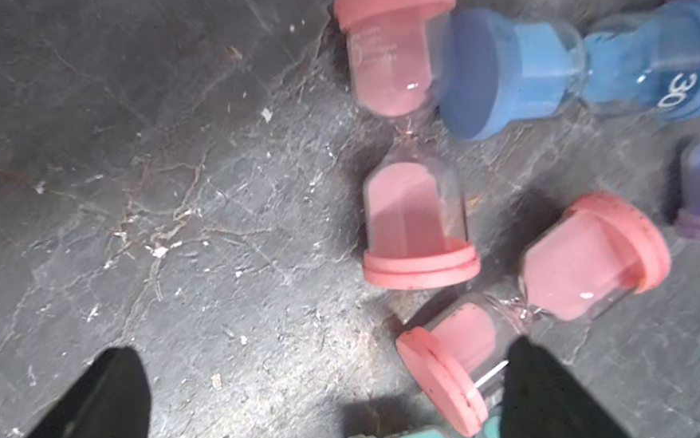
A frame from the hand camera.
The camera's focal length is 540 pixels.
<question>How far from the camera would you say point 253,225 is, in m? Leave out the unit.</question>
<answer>0.216</answer>
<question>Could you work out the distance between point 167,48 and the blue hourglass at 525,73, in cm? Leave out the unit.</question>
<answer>13.5</answer>
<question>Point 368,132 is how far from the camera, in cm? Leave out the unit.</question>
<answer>24.0</answer>
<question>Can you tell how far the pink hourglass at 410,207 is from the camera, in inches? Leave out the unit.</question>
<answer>8.3</answer>
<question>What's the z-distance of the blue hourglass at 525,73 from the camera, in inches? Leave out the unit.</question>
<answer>8.1</answer>
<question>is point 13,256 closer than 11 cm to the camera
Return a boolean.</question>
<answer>false</answer>
